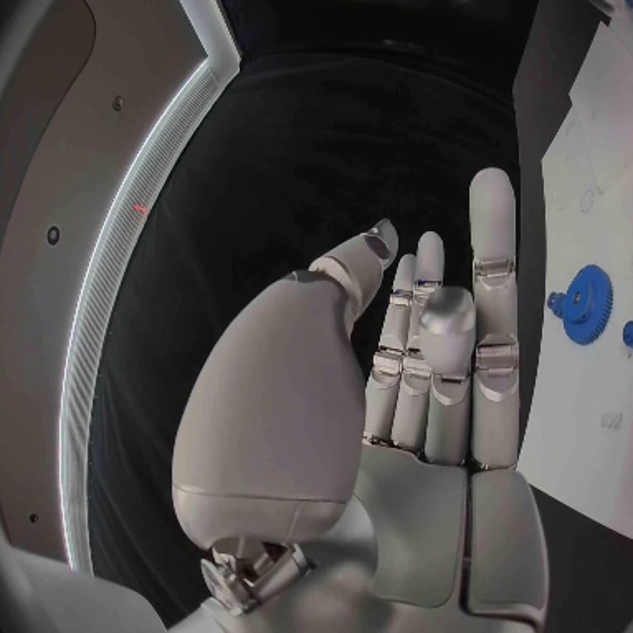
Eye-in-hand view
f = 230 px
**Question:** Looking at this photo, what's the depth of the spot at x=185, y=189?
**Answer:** 39.1 in

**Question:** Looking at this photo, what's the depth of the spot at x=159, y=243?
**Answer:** 38.2 in

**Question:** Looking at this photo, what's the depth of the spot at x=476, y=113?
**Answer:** 20.8 in

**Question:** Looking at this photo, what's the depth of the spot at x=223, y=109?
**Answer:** 43.1 in

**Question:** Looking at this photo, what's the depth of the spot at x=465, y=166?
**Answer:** 20.2 in

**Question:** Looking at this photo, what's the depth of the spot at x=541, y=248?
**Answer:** 8.3 in

